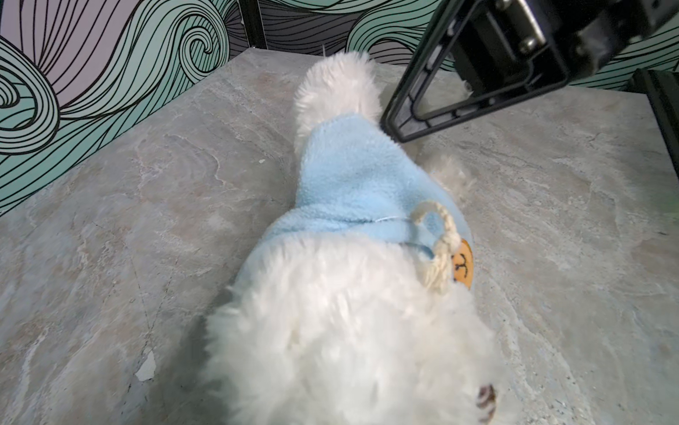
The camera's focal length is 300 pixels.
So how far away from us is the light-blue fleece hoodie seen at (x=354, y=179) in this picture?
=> 0.141 m
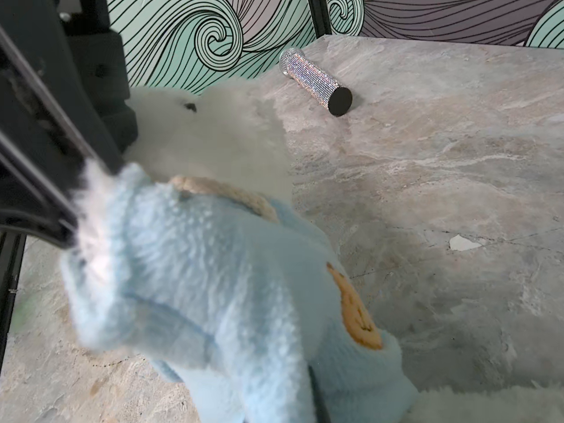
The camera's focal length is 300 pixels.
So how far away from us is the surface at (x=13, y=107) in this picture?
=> 0.064 m
